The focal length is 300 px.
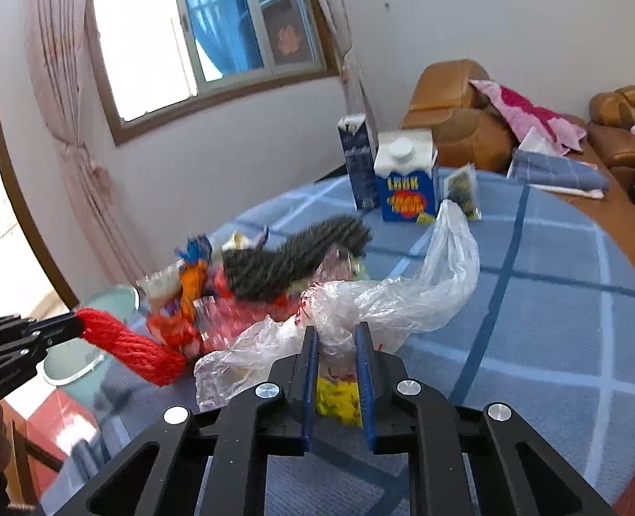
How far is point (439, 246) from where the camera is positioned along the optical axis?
5.87 inches

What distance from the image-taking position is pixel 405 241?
0.341 meters

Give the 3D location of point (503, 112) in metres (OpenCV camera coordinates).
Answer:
(0.811, -0.648, 1.019)

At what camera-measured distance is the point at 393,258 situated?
0.319m

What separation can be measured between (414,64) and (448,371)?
2613mm

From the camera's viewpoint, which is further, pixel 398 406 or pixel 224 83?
pixel 224 83

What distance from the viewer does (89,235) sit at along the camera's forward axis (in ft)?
3.255

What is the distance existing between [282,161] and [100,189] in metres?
1.227

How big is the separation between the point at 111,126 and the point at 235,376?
4.688 feet

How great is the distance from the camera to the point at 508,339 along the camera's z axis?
0.617 feet

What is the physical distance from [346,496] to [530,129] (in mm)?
1388

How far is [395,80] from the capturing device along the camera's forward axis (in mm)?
2183

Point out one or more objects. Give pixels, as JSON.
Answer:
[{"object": "clear plastic bag", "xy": [400, 295]}]

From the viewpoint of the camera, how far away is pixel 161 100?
4.104ft

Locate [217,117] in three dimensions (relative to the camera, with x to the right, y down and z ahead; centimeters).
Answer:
(-56.8, -77.8, 147.4)

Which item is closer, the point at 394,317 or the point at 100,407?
the point at 394,317

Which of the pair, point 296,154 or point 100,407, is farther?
point 296,154

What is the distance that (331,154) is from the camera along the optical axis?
232.6 cm
